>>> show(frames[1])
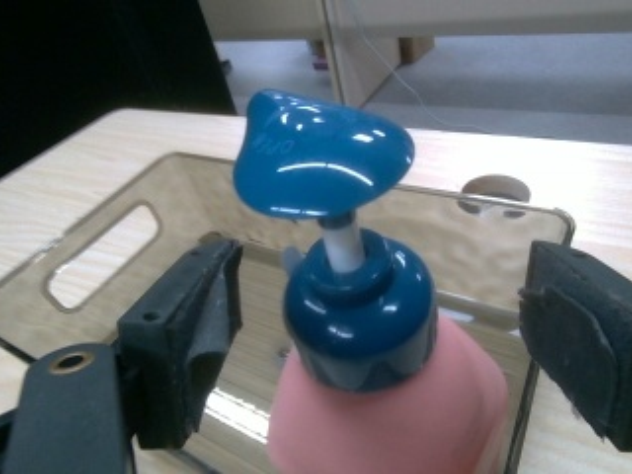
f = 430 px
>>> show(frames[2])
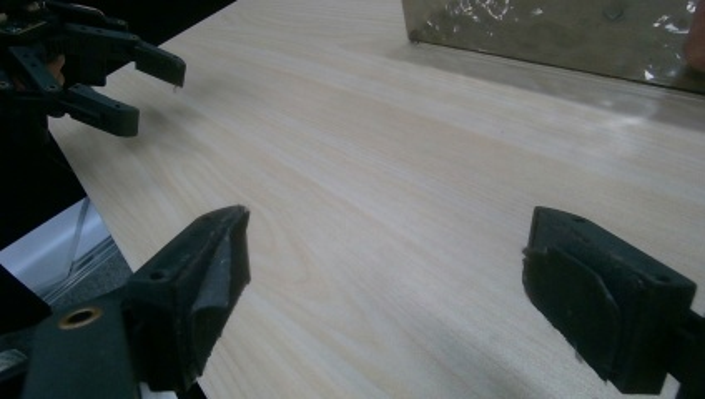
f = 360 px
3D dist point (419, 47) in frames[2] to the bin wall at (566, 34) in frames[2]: 11.3 cm
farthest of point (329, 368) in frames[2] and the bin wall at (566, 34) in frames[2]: the bin wall at (566, 34) in frames[2]
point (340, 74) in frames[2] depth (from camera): 30.1 cm
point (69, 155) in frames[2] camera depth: 33.3 cm
